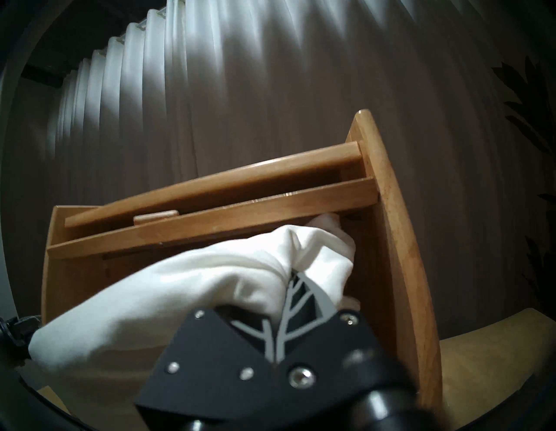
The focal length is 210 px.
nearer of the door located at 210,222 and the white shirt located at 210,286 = white shirt
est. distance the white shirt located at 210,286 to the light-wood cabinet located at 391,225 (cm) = 12.4
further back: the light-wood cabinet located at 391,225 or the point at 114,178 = point at 114,178
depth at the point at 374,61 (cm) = 90.3
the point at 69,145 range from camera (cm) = 148.0
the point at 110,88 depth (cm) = 134.6
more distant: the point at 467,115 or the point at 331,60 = point at 331,60
